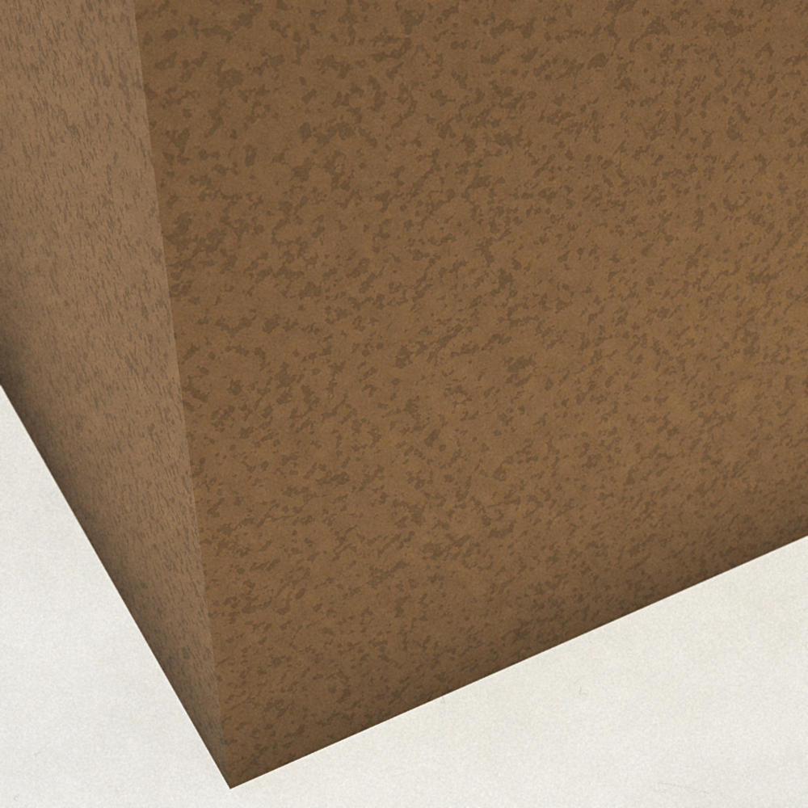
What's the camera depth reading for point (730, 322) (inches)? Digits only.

13.1

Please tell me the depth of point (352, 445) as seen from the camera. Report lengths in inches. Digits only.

11.6

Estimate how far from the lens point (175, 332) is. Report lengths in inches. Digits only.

10.2

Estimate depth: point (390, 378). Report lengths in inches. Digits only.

11.4

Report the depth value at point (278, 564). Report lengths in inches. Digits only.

11.9

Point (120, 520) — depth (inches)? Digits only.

13.9

